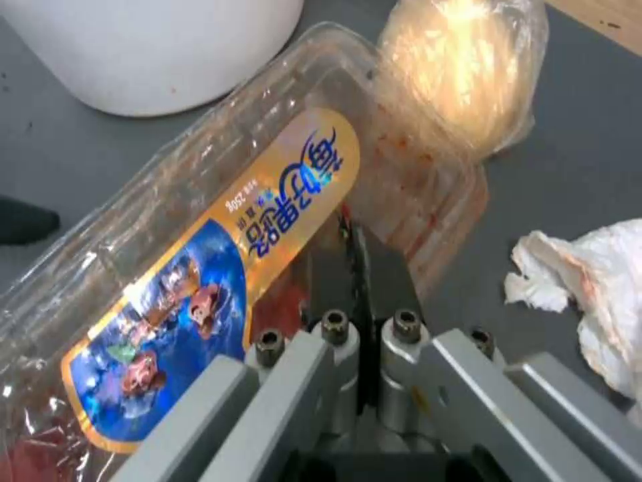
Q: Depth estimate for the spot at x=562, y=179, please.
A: 0.163 meters.
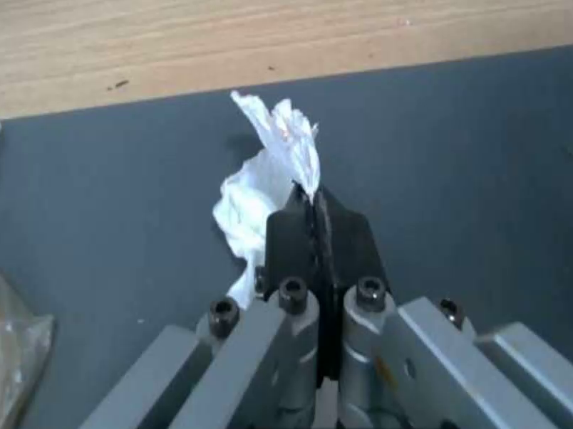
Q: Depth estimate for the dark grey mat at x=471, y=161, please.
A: 0.136 meters.
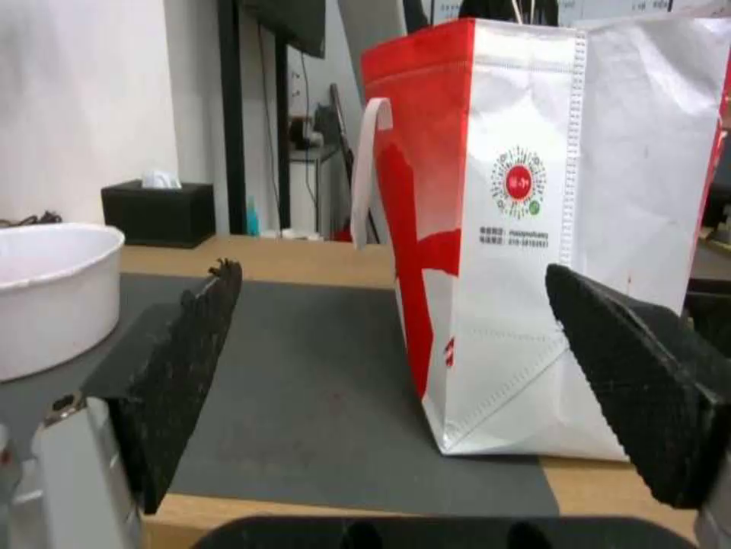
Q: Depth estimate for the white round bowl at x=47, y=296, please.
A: 0.407 meters.
